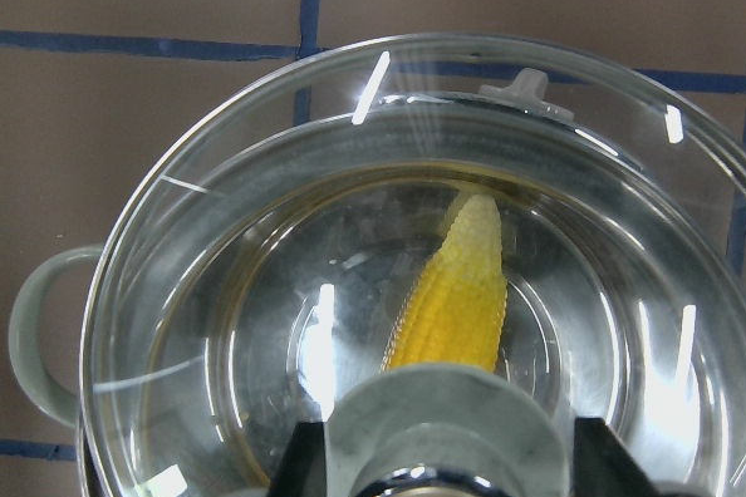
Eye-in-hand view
Measured at the fingertips, my distance to the corn is nine centimetres.
